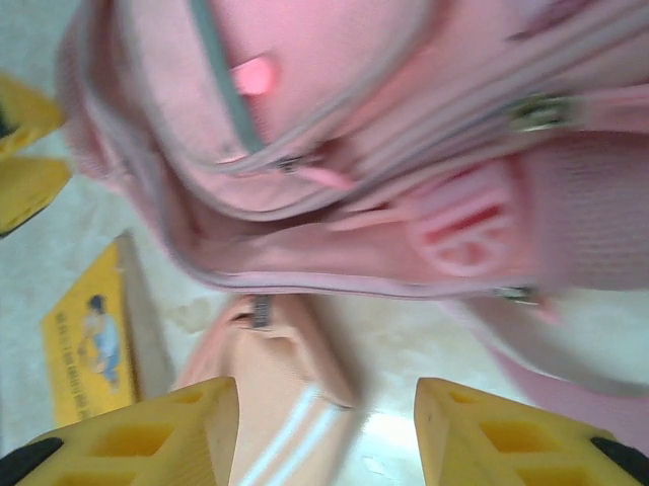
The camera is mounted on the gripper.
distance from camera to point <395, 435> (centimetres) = 19.7
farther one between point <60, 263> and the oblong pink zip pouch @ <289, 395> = point <60, 263>
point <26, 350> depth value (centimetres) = 51.8
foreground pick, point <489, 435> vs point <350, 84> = point <489, 435>
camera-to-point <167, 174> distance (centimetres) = 21.3
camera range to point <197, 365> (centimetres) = 25.5
